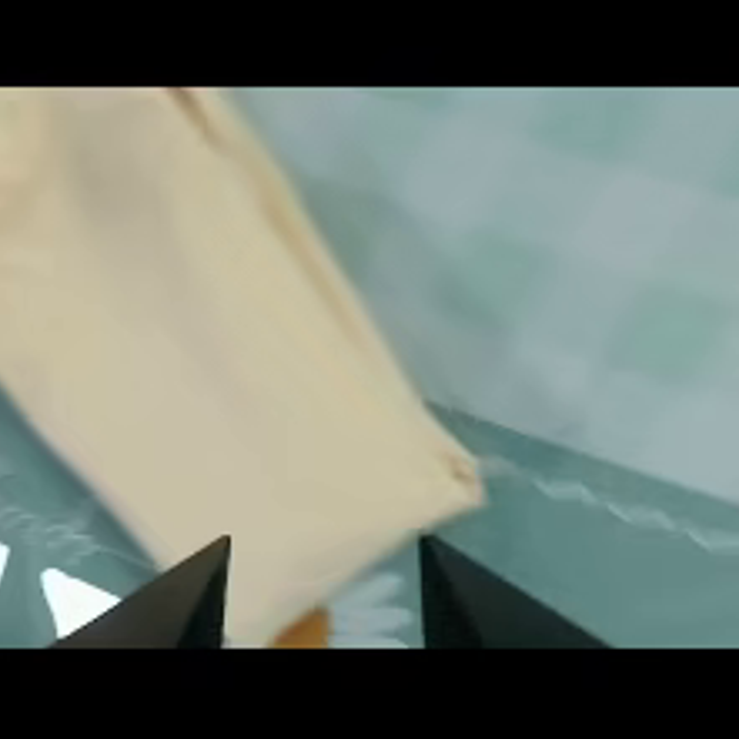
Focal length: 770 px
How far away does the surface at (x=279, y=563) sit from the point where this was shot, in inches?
14.4 in, roughly.

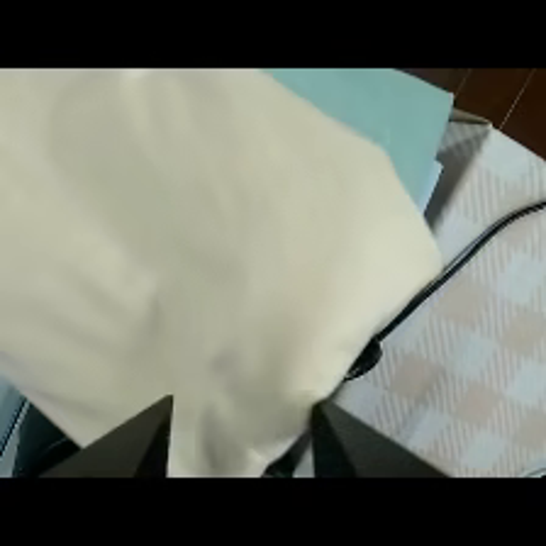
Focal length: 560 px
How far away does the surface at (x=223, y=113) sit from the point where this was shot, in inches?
12.7 in, roughly.

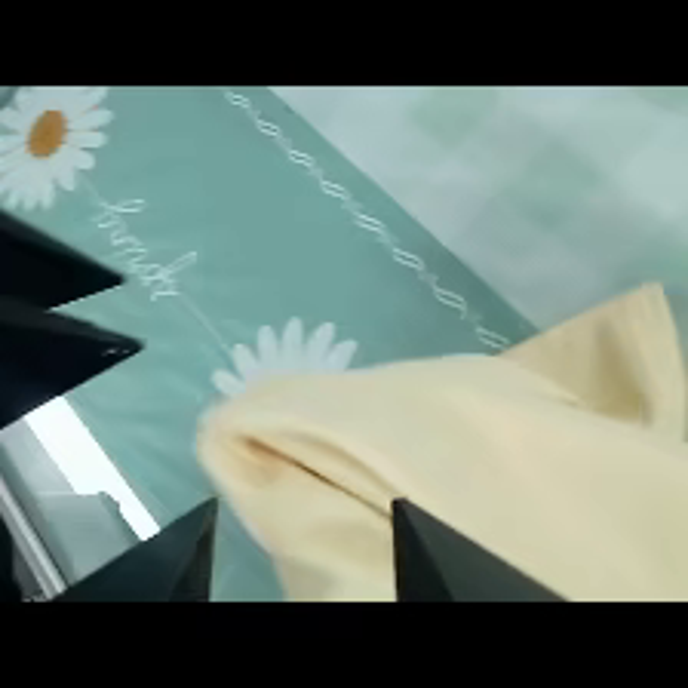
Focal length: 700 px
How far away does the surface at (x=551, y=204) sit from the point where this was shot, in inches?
14.3 in, roughly.

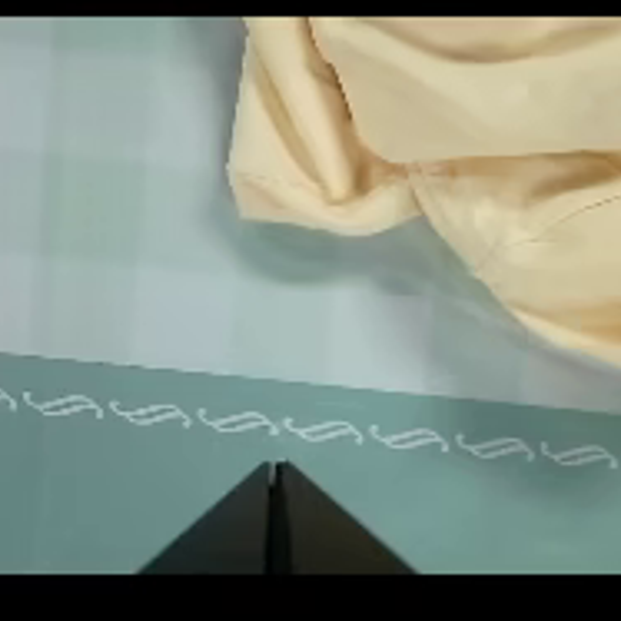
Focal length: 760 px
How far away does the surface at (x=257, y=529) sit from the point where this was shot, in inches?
5.8 in, roughly.

